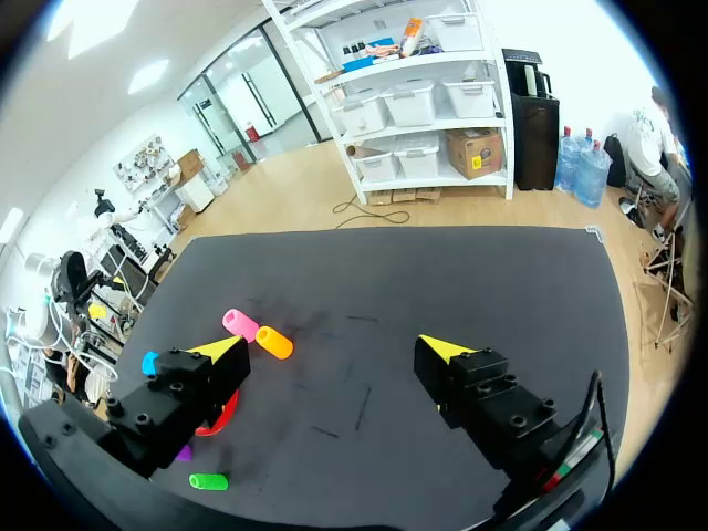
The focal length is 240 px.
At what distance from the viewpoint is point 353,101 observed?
114.7 cm

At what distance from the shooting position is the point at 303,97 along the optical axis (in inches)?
115.96

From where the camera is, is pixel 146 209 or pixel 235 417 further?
pixel 146 209

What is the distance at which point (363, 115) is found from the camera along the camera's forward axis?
1164 mm

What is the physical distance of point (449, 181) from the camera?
1327 mm

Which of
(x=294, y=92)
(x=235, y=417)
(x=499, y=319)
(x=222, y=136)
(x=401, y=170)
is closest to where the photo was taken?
(x=499, y=319)

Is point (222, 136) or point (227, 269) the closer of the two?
point (227, 269)

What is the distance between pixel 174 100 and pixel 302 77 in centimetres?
281.9

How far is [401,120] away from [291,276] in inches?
44.89

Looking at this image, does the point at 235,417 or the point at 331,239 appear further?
the point at 331,239

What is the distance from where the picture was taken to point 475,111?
93.1 cm

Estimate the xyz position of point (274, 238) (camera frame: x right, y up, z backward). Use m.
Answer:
(-0.153, 0.047, -0.535)

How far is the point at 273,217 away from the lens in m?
2.197

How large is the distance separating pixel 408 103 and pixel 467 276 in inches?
44.28

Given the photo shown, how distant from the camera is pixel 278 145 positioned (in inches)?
146.77

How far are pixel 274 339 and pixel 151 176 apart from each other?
4.521 meters

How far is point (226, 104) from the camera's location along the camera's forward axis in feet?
11.362

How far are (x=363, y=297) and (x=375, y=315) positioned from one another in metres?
0.038

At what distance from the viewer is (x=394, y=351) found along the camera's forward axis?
10.51 inches

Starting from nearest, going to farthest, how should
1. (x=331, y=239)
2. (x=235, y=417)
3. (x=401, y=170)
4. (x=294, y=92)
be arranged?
(x=235, y=417) → (x=331, y=239) → (x=401, y=170) → (x=294, y=92)

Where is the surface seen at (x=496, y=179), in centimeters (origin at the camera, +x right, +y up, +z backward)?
(98.8, 49.9, -118.1)

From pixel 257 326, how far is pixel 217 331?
0.383ft

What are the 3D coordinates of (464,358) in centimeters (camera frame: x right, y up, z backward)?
(4.9, -3.9, -7.6)
